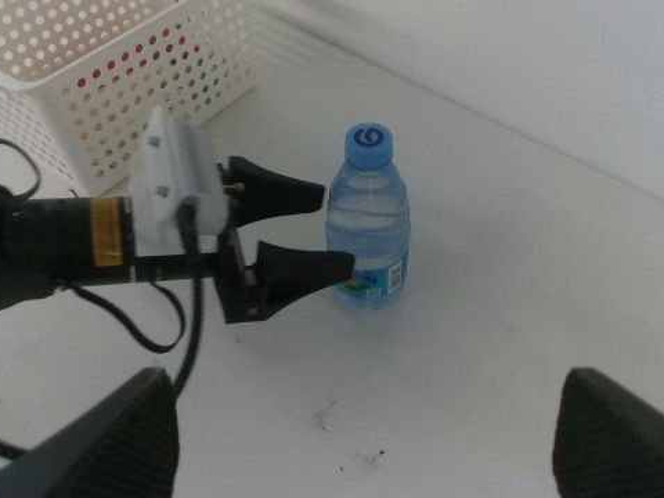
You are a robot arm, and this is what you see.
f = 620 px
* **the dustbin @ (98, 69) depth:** 0.526 m.
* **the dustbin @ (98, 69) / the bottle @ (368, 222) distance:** 0.271 m.
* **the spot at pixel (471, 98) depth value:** 0.692 m.
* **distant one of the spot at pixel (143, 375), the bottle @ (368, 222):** The bottle @ (368, 222).
